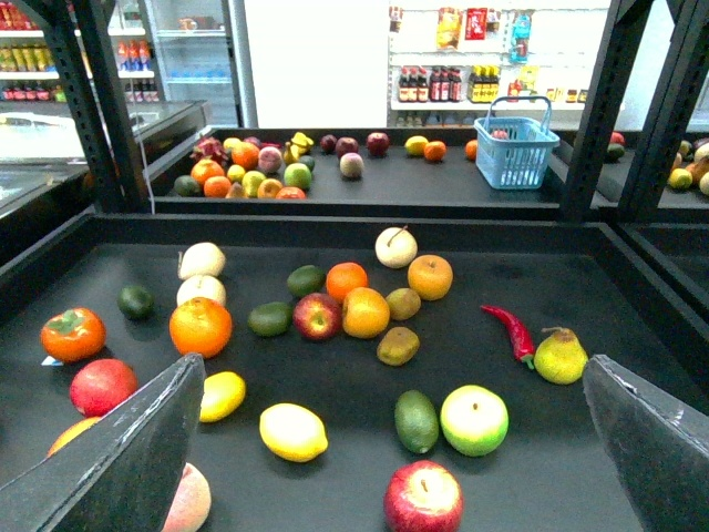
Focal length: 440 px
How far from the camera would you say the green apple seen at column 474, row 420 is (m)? 0.541 m, roughly.
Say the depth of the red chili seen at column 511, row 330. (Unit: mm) I'd estimate 752 mm.
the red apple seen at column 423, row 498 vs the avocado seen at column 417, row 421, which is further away The avocado is farther.
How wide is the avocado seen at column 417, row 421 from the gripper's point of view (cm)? The avocado seen at column 417, row 421: about 5.5 cm.
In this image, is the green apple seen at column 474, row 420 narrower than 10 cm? yes
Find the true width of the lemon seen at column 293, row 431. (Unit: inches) I'd say 3.3 in.
